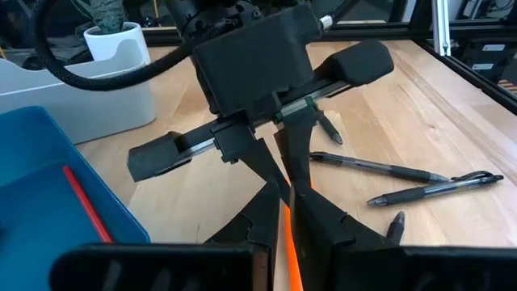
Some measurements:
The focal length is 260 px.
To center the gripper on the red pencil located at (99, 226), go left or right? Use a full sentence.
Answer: The lateral correction needed for the red pencil located at (99, 226) is to the left.
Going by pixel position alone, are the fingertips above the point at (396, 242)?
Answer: Yep.
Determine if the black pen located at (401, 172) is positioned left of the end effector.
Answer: nope
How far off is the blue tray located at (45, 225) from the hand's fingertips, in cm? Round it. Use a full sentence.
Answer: The separation between the fingertips and the blue tray located at (45, 225) measures 24 centimeters.
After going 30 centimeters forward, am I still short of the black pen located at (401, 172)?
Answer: nope
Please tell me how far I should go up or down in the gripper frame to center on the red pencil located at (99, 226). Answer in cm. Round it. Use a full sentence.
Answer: The TCP, moving up or down in the gripper's frame to center on the red pencil located at (99, 226), needs to go 8 centimeters down.
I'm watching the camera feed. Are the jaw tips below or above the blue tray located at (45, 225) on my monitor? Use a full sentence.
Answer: In the image, the jaw tips are above the blue tray located at (45, 225).
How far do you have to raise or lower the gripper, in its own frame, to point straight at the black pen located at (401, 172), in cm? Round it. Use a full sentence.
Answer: The TCP, moving up or down in the gripper's frame to center on the black pen located at (401, 172), needs to go 6 centimeters down.
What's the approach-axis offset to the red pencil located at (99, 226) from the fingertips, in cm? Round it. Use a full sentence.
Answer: The remaining forward travel before the fingers are even with the red pencil located at (99, 226) is 9 centimeters.
